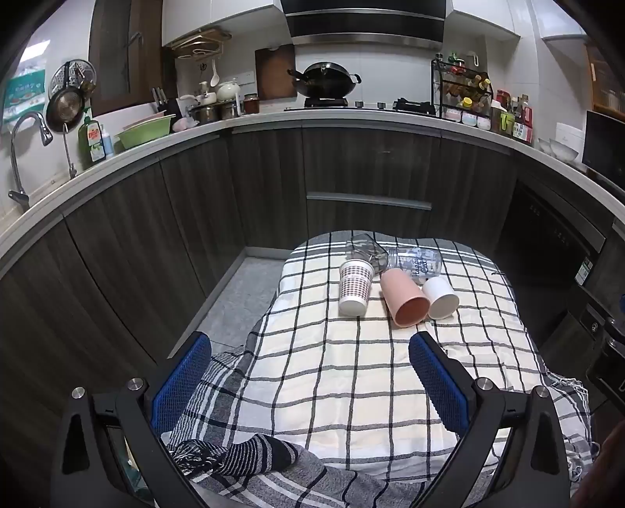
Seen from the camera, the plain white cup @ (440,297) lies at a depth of 38.4 cm.
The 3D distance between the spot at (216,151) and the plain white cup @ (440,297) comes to 104.0 cm.
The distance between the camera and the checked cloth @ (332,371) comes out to 35.1 cm.
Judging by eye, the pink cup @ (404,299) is 37.8 cm from the camera.
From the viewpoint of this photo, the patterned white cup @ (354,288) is 42.3 cm away.
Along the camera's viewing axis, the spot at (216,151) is 94.3 cm out.
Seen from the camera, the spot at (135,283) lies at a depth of 62.0 cm.
